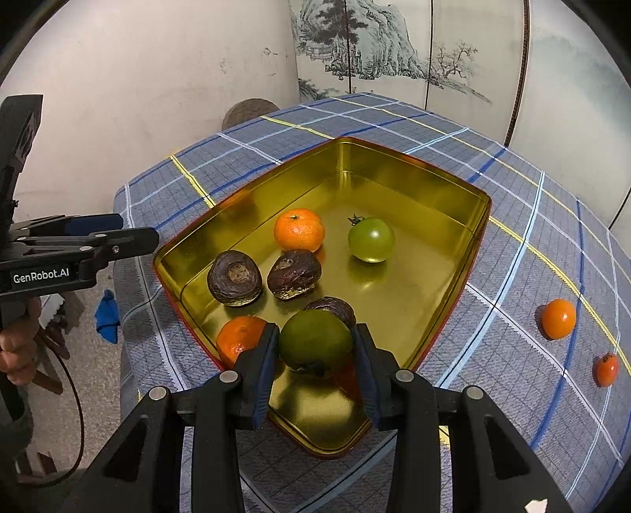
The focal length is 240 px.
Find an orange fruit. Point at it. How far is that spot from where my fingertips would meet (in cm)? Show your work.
Where the fingertips would meet: at (315, 334), depth ≈ 12.9 cm
Orange fruit: at (299, 229), depth ≈ 18.1 cm
Ahead = object depth - fingertip depth = 18.1 - 12.9 = 5.2 cm
Right of the fingertips ≈ -1.2 cm
Down from the fingertips ≈ -6.6 cm
Total distance = √(ahead² + right² + down²) = √(5.2² + (-1.2)² + (-6.6)²) = 8.5 cm
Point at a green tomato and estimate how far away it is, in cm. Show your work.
Position in the image: (371, 236)
Opposite edges: (347, 238), (395, 241)
Span in the image = √((395 - 347)² + (241 - 238)²) = 48 px
True span ≈ 3.6 cm
Depth = focal length × true span / span in the image = 240 × 3.6 / 48 = 18.0 cm
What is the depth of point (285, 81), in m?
1.367
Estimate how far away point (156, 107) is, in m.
0.994
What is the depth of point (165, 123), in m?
1.100
